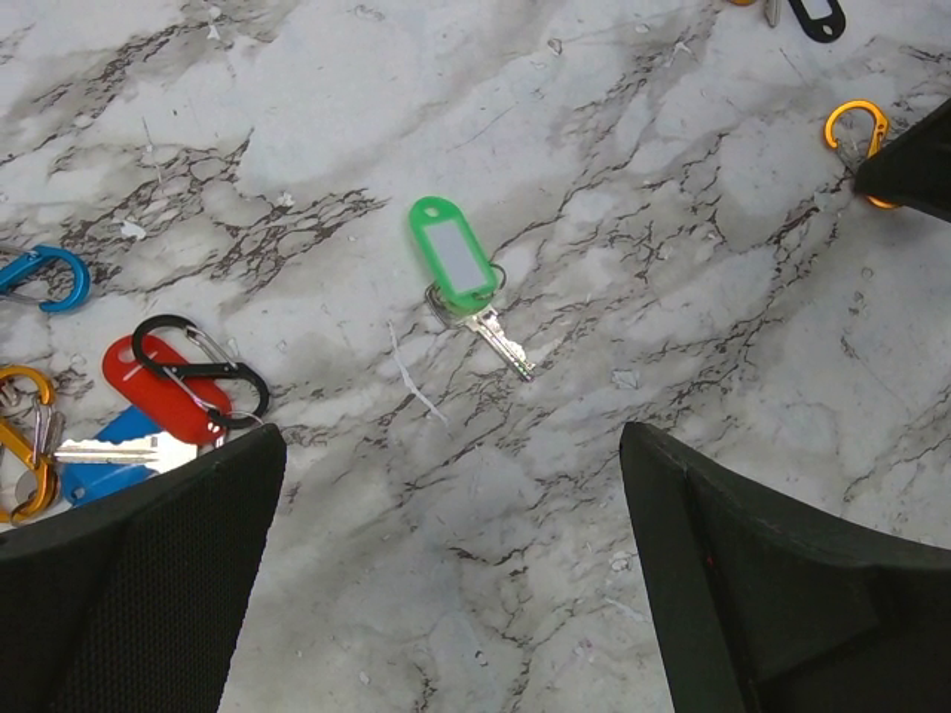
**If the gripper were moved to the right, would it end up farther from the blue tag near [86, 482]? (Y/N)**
Y

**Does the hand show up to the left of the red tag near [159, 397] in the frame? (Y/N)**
N

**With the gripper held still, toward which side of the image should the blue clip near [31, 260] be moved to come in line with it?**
Right

